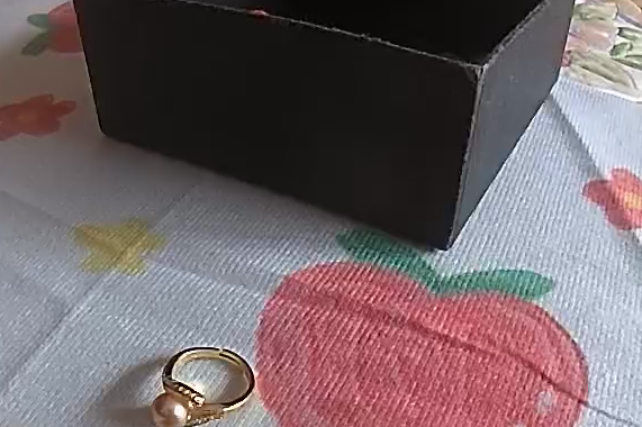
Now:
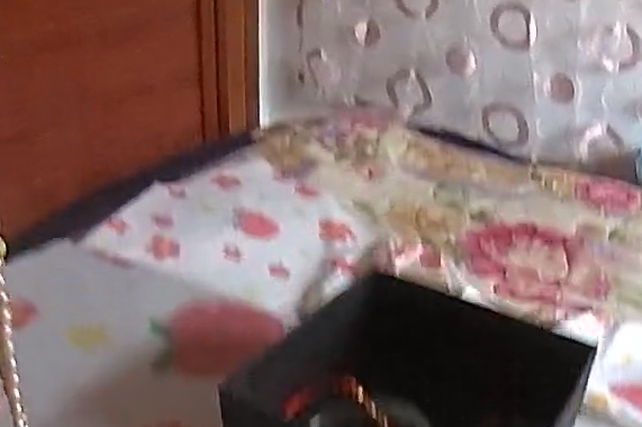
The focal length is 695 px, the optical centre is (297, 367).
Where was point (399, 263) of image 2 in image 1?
hidden
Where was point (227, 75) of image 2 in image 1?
out of view
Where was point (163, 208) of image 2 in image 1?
out of view
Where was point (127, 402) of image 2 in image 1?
out of view
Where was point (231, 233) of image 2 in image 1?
hidden
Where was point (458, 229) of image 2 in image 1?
hidden
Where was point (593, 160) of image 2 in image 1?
out of view
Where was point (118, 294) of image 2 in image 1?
out of view
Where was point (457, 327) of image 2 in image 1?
out of view
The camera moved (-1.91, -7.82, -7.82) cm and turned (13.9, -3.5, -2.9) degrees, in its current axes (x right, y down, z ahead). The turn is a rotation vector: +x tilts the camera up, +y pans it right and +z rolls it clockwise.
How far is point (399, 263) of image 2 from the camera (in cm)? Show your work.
Match in image 1: hidden, so can't triangulate
Depth ≈ 99.0 cm
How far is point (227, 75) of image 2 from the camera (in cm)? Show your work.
Match in image 1: out of view, so can't triangulate
Depth ≈ 136.5 cm
